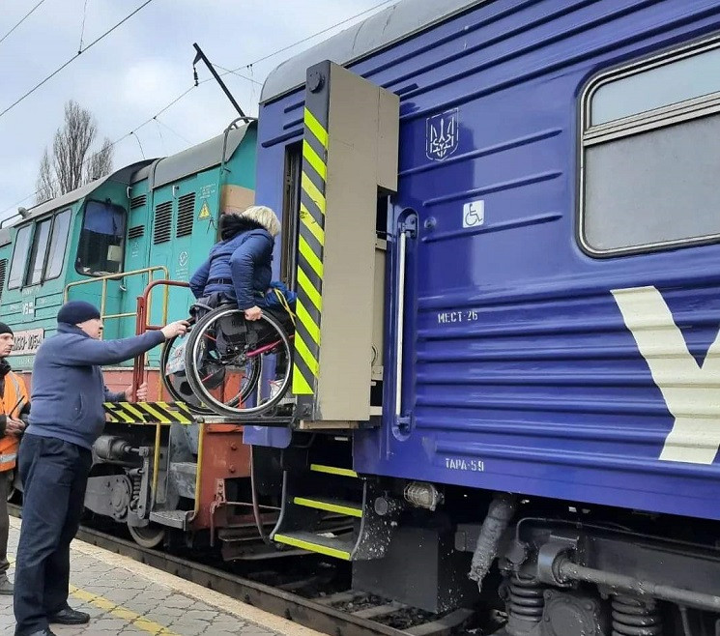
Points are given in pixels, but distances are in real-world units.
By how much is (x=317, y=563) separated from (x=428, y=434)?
11.5 ft

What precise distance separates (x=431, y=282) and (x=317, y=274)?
57 cm

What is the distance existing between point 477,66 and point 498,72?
14cm

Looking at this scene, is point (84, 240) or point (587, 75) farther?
point (84, 240)

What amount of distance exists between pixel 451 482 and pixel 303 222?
1447 mm

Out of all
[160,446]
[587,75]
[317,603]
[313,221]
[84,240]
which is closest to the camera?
[587,75]

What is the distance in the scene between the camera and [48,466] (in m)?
3.79

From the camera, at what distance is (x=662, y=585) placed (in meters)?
2.75

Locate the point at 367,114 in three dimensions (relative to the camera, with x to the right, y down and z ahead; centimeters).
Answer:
(4, -105, 365)

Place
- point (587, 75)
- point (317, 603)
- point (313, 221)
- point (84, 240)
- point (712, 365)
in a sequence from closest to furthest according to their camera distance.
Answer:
1. point (712, 365)
2. point (587, 75)
3. point (313, 221)
4. point (317, 603)
5. point (84, 240)

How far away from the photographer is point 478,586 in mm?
3736

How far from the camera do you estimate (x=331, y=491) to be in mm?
4484

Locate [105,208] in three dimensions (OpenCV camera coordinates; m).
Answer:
(-3.08, -1.33, 8.59)

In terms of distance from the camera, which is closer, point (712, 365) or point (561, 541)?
point (712, 365)

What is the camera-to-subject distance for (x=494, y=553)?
129 inches

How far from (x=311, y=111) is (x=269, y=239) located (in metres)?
0.81

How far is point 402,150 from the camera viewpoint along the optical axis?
3.79 m

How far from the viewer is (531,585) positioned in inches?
130

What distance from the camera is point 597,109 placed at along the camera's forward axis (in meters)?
2.93

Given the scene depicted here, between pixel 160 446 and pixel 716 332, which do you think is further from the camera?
pixel 160 446

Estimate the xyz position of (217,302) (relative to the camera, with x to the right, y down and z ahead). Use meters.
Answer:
(-0.83, -0.09, 4.16)

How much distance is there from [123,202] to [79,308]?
5096 mm

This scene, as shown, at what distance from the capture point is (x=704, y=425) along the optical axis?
245 centimetres
